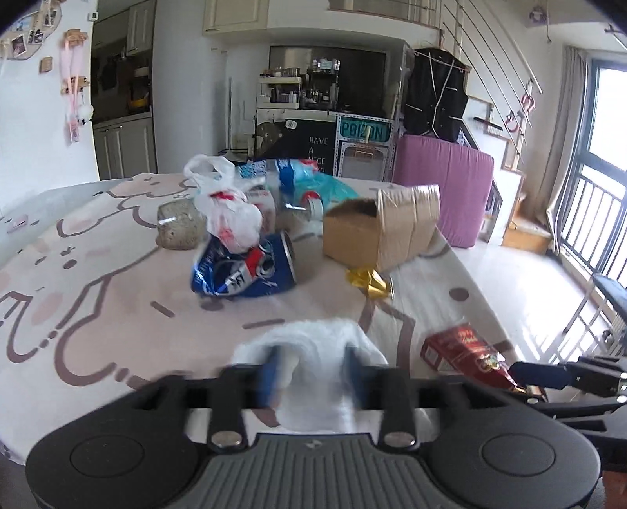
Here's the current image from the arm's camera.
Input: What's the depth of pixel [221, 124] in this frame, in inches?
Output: Approximately 83.3 in.
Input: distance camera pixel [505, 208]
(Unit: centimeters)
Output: Pixel [505, 208] sits about 201.0 cm away.
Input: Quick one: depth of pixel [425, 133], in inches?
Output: Pixel [425, 133] sits about 67.3 in away.
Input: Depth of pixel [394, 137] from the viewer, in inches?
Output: I'd say 71.0 in.
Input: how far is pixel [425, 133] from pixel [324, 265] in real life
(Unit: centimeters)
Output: Looks like 186.6 cm.
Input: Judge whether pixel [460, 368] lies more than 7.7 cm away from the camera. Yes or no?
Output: yes
